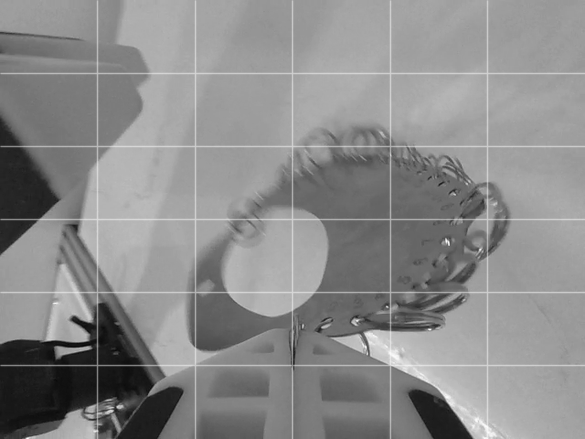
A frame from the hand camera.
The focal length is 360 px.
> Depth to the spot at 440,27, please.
19.2 centimetres from the camera.
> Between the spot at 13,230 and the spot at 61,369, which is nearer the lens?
The spot at 13,230, it seems.
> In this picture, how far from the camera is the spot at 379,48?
The depth is 21.7 centimetres.
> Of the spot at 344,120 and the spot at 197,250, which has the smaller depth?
the spot at 344,120
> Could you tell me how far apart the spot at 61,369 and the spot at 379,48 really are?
They're about 43.4 centimetres apart.
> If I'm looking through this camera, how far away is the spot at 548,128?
Its depth is about 15.8 centimetres.
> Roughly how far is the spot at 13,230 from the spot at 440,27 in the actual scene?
Estimated: 21.2 centimetres.
